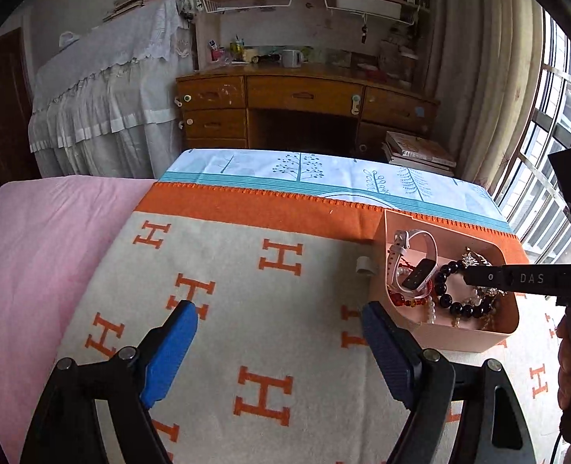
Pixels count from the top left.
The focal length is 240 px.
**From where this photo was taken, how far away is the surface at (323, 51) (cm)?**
114.2

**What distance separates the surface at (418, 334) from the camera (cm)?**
17.3

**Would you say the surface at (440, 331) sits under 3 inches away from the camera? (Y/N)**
N

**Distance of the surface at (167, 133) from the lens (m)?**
1.091

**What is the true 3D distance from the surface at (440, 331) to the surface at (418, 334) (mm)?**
20

